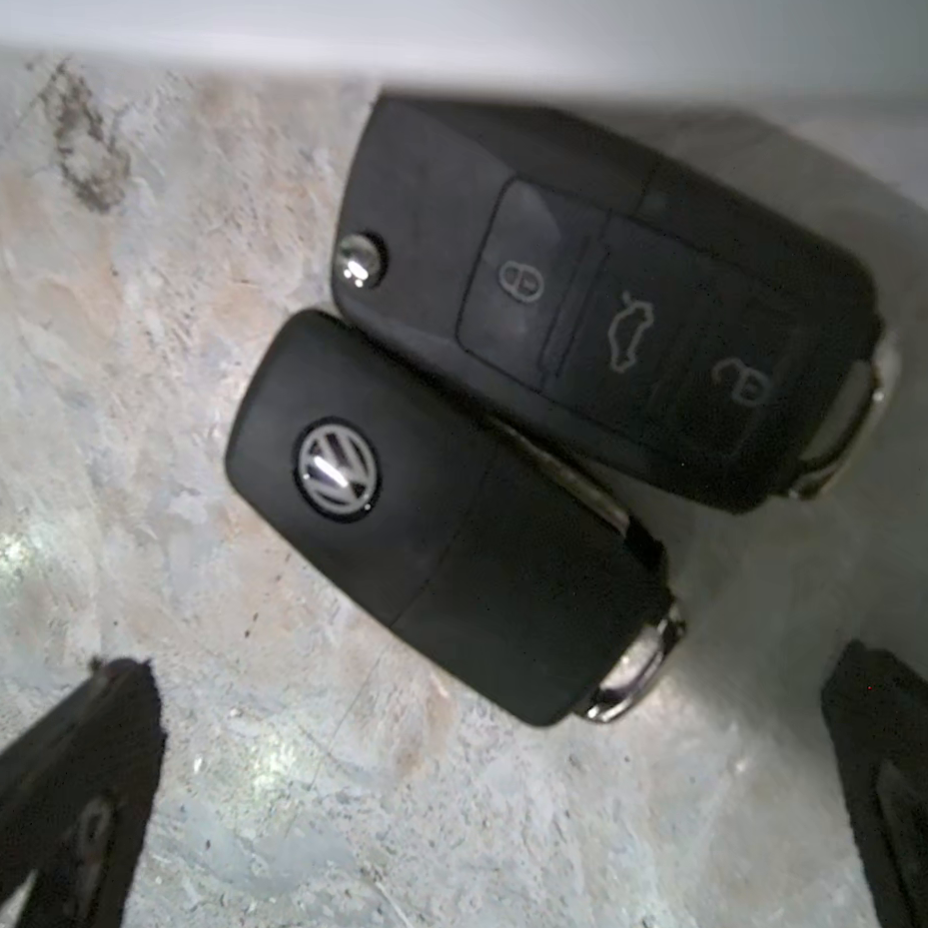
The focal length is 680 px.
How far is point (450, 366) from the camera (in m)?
0.088
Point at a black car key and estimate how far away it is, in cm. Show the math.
Position in the image: (658, 326)
Opposite edges: (348, 178), (870, 423)
Apparent span = √((870 - 348)² + (423 - 178)²) = 577 px
Physical span ≈ 7.1 cm
Distance = focal length · physical span / apparent span = 680 · 7.1 / 577 = 8.4 cm
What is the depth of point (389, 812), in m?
0.121
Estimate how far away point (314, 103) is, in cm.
10.4
